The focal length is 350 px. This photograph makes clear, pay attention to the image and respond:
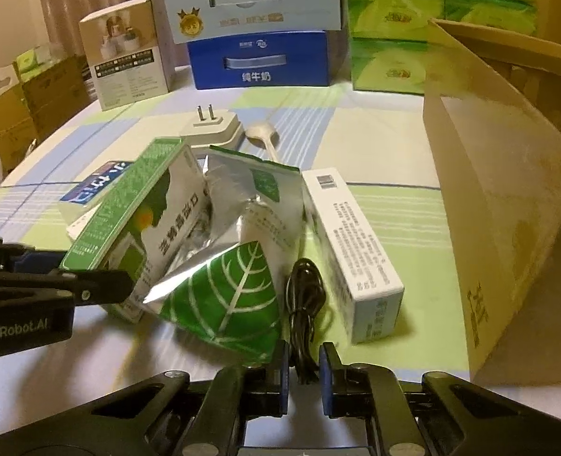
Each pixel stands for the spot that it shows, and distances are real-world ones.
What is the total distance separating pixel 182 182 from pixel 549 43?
0.406 m

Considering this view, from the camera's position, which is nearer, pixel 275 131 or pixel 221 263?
pixel 221 263

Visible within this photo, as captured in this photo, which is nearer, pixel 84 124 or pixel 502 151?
pixel 502 151

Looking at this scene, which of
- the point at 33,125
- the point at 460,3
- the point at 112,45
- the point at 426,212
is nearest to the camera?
the point at 426,212

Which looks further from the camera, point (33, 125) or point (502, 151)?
point (33, 125)

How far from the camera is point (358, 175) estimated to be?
1.009 feet

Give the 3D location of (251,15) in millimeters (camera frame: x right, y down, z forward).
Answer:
(-47, -315, 453)

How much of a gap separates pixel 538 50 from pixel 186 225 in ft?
1.323

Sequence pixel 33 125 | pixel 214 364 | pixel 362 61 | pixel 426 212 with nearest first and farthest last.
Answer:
pixel 214 364 < pixel 426 212 < pixel 362 61 < pixel 33 125

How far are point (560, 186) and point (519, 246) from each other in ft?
0.121

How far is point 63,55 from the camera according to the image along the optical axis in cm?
119.0

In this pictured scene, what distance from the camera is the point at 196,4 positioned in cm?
45.3

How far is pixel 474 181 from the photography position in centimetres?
17.8

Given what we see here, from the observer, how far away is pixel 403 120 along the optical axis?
0.389 m

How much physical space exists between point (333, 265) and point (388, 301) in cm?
4.0

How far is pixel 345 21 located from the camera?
439 millimetres

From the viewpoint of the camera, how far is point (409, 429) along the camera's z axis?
5.8 cm

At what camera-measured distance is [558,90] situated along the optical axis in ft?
0.977

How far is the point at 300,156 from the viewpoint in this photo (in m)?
0.344

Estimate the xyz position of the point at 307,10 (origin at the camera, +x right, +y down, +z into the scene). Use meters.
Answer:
(0.033, -0.309, 0.430)

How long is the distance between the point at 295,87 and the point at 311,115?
0.119 m

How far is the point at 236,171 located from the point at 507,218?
0.176m

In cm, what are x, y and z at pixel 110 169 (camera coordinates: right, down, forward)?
(-17.2, -6.3, 32.5)
